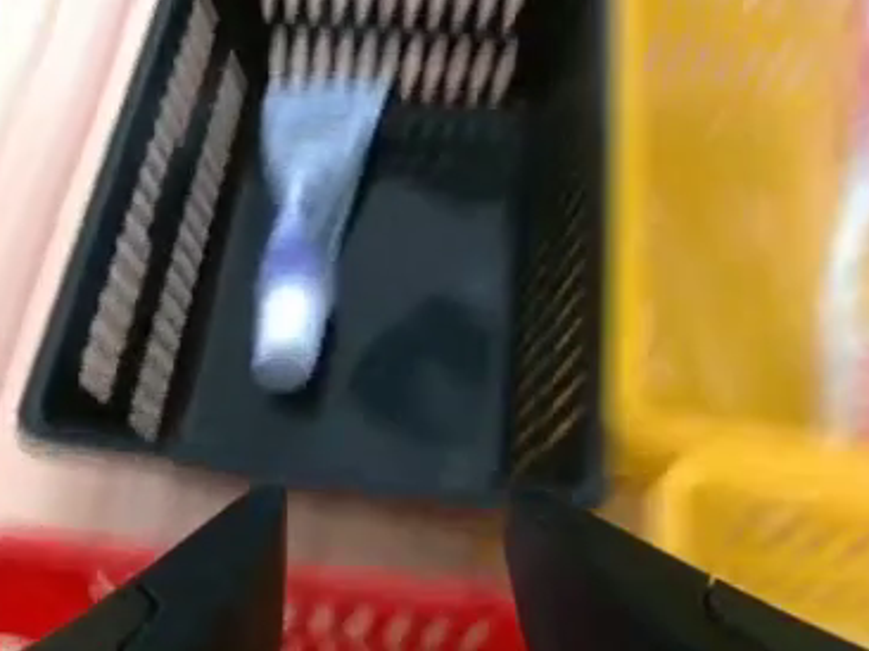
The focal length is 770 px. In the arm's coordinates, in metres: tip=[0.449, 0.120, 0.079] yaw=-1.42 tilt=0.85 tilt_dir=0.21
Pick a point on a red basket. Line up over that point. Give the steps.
Red basket: pixel (402, 647)
Where the gripper would land: (403, 577)
Error right in the picture ≈ 0.000 m
Error up in the picture ≈ -0.008 m
Picture right, in the arm's axes = (cos(yaw), sin(yaw)) = (cos(-1.42), sin(-1.42)) = (0.150, -0.989)
Picture up, in the arm's axes = (-sin(yaw), cos(yaw)) = (0.989, 0.150)
Move = error right · picture right + error up · picture up = 0.000 · (0.150, -0.989) + (-0.008) · (0.989, 0.150) = (-0.008, -0.001) m
New position = tip + move = (0.449, 0.120) + (-0.008, -0.001) = (0.441, 0.119) m
Distance to move = √((-0.008)² + (-0.001)²) = 0.008 m
Lined up before the move (within 0.02 m)? 0.008 < 0.02, so yes
